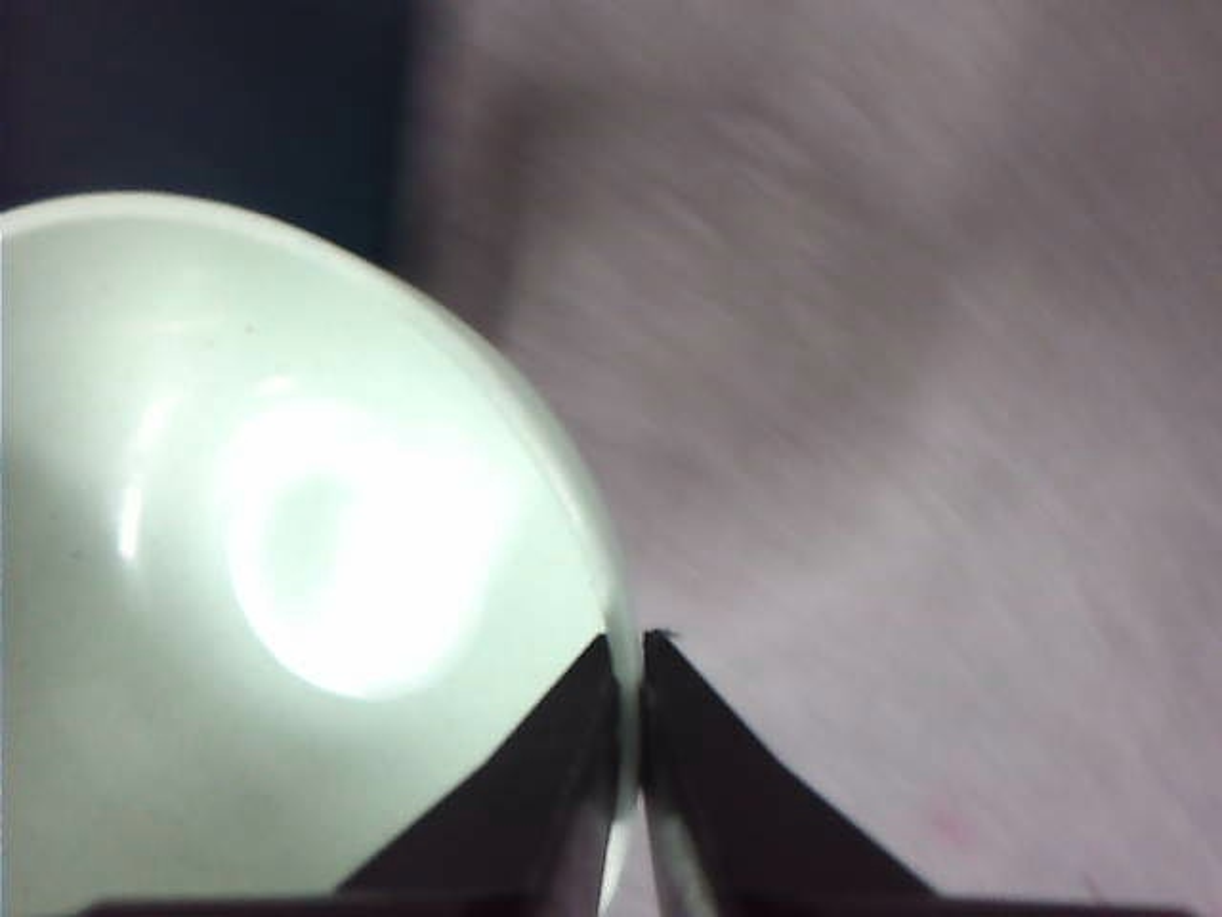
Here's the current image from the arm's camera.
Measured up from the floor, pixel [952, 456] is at 0.0 in.
